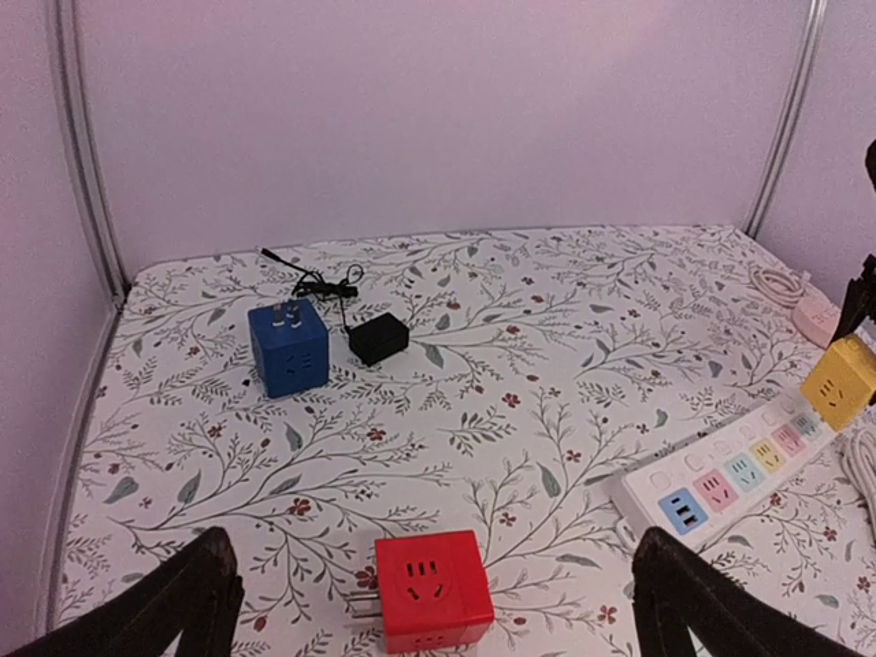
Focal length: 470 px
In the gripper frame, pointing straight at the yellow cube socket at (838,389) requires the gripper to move down.
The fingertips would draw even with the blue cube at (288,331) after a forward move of 28 centimetres.
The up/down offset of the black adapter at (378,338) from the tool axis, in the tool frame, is 11 centimetres down.
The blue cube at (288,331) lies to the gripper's left.
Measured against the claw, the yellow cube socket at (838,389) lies right.
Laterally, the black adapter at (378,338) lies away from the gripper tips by 5 centimetres to the left.
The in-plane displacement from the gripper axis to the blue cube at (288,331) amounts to 12 centimetres to the left and 8 centimetres down.
